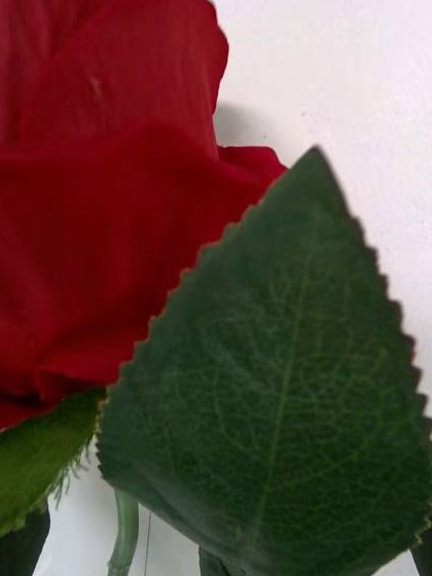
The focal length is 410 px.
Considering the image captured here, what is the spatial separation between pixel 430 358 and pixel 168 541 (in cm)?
10.0

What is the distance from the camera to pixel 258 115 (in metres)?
0.102

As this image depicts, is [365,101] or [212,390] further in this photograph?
[365,101]

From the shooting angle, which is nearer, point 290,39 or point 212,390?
point 212,390

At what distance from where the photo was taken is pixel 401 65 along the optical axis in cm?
9.6

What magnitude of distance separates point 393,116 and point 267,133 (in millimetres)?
31

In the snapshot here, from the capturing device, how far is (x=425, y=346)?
0.110 m

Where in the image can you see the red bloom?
(87,217)

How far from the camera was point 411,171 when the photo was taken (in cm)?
10.1

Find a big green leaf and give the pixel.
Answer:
(282, 393)

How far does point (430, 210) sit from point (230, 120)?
5.6 cm

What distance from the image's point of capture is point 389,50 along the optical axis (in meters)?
0.096

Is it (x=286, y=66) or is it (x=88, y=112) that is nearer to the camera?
(x=88, y=112)

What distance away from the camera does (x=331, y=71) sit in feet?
0.321

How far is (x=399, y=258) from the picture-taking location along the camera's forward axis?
0.347 ft

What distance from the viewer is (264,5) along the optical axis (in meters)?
0.096

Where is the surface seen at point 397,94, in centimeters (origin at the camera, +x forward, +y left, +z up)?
(9.8, -4.5, 4.8)

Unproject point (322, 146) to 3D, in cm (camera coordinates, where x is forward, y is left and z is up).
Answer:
(10.2, -2.7, 3.6)
